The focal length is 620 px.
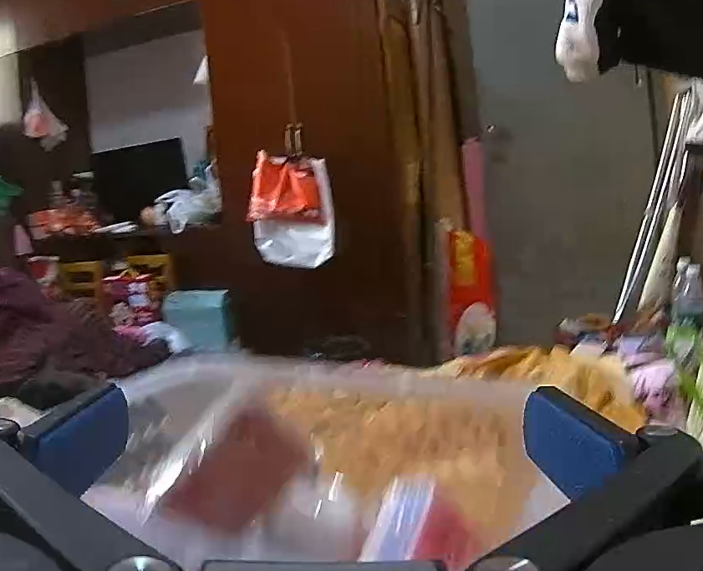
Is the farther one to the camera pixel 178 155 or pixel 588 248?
pixel 178 155

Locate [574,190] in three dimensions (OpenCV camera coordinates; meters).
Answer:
(0.940, -0.389, 2.485)

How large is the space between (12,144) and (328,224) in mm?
1850

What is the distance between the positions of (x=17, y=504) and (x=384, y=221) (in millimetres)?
2380

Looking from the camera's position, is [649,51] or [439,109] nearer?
[649,51]

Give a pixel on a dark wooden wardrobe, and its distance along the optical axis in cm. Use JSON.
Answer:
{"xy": [301, 84], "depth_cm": 239.0}

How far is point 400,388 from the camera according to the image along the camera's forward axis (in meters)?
0.359

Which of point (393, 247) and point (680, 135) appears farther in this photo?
point (393, 247)

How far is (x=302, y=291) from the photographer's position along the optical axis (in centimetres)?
256.7

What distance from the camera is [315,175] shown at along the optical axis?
7.865 feet

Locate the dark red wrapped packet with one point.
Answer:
(235, 465)

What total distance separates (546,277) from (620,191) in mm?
485

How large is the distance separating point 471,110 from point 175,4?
137.8 centimetres

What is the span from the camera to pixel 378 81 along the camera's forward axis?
7.590 ft

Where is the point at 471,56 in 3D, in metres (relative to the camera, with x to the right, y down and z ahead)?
(0.512, -0.960, 2.479)

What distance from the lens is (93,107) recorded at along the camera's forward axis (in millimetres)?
3227

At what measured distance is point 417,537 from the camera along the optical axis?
0.725 feet

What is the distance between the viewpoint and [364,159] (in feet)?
7.844

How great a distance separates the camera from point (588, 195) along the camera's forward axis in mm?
2471
